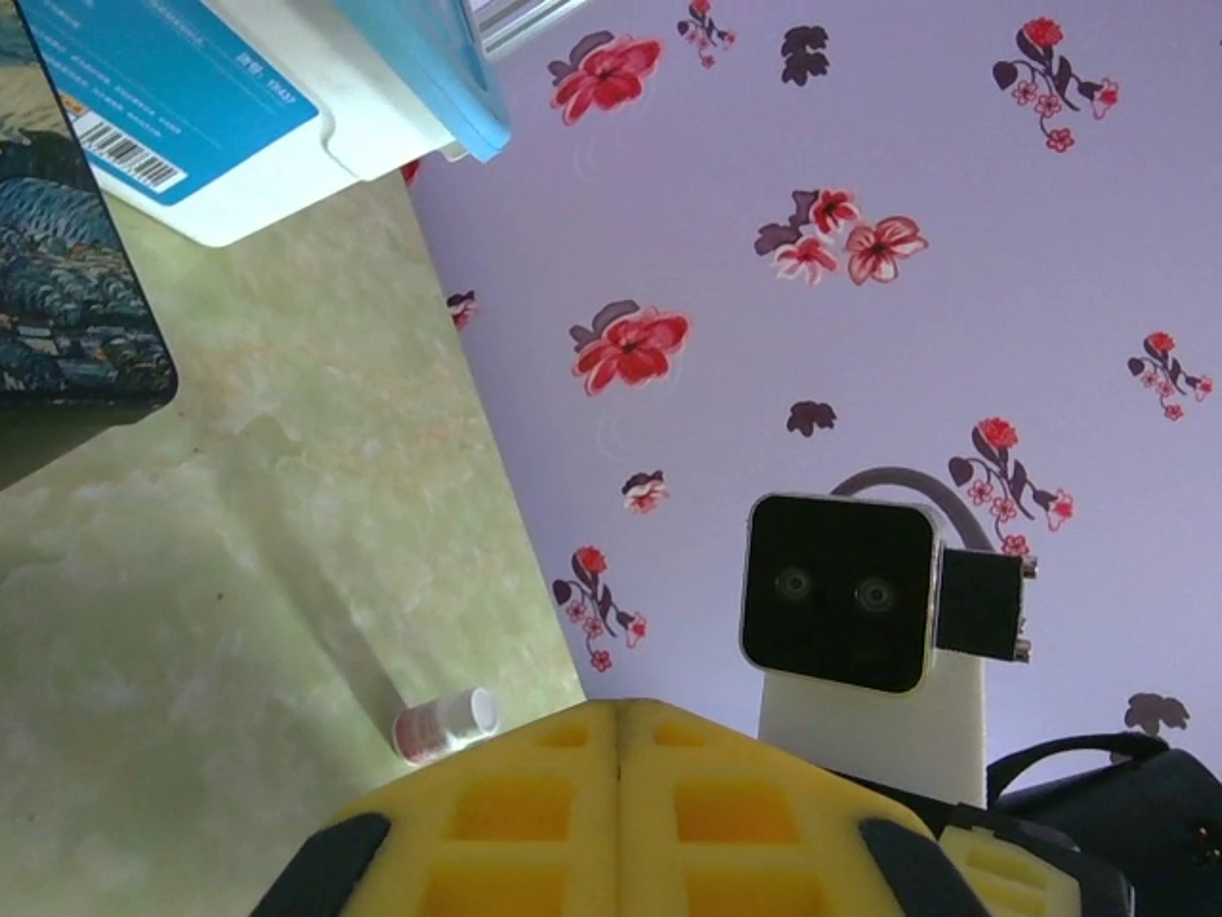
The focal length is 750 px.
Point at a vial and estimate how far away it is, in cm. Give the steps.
Position in the image: (430, 730)
Opposite edges: (393, 744), (496, 709)
Span in pixels = sqrt((496 - 393)^2 + (744 - 709)^2) = 109 px
Actual span ≈ 5.7 cm
Distance = focal length * actual span / span in pixels = 750 * 5.7 / 109 = 39.2 cm
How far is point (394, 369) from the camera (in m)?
0.563
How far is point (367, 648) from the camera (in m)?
0.407
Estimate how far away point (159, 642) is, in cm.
29.4
